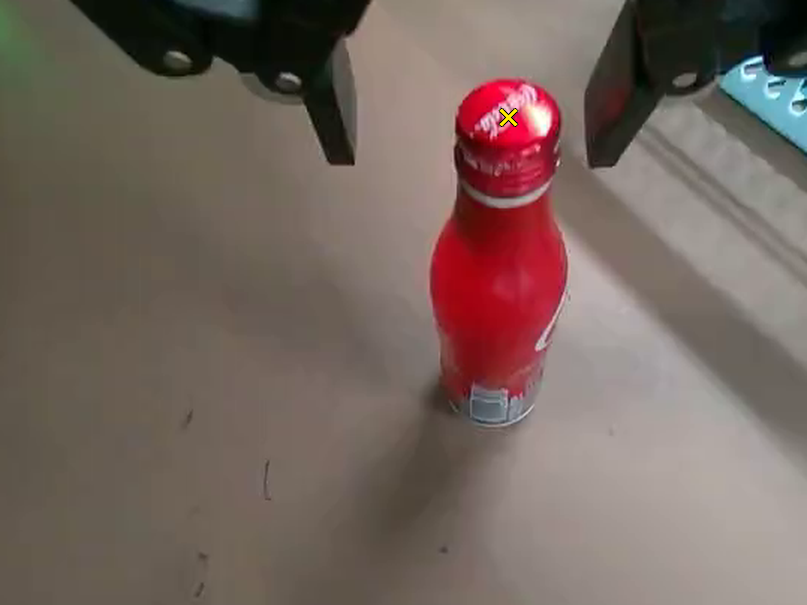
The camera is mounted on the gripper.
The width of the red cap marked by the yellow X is 27 mm.
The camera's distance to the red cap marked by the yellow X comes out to 147 mm.
